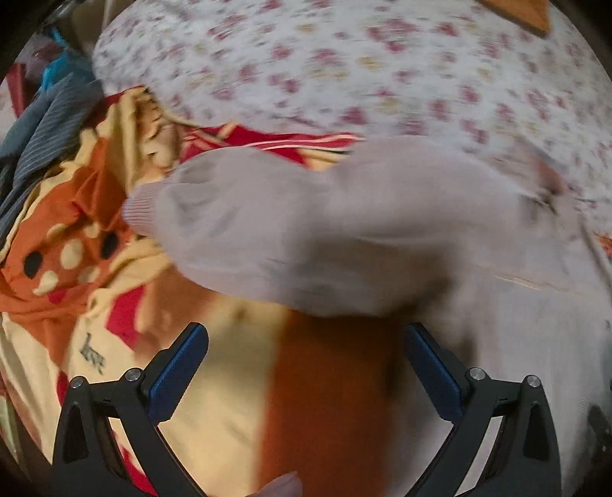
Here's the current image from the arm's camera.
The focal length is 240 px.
distance camera the blanket at (214, 401)
Use centimetres.
11.3 cm
